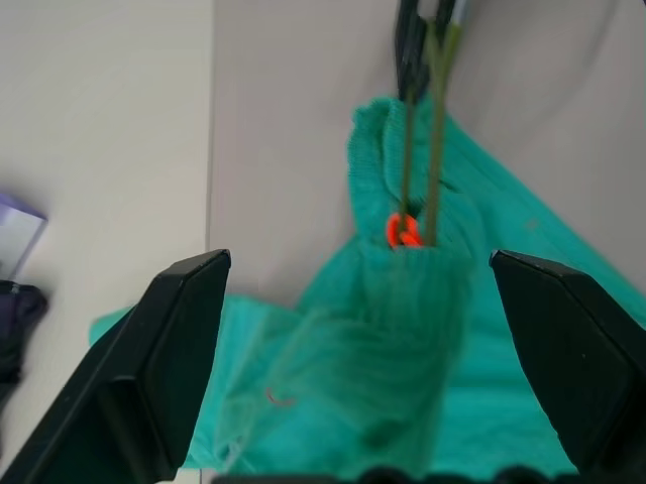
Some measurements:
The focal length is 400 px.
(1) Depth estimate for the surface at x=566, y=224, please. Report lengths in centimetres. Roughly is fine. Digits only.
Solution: 27
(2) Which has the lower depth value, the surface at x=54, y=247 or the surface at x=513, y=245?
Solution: surface at x=513, y=245
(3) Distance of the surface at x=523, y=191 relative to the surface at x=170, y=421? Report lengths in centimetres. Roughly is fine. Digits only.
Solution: 27
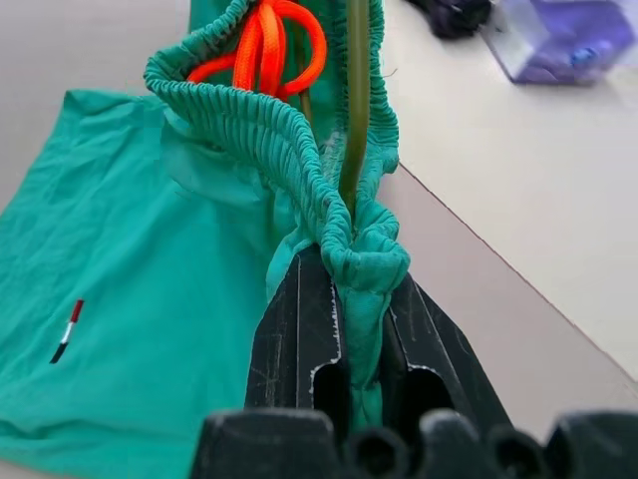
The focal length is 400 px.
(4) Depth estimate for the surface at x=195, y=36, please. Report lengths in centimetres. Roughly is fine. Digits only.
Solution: 12
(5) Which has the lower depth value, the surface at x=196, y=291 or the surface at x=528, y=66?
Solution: surface at x=196, y=291
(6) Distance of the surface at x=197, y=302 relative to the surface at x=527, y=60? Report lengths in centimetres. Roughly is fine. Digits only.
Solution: 39
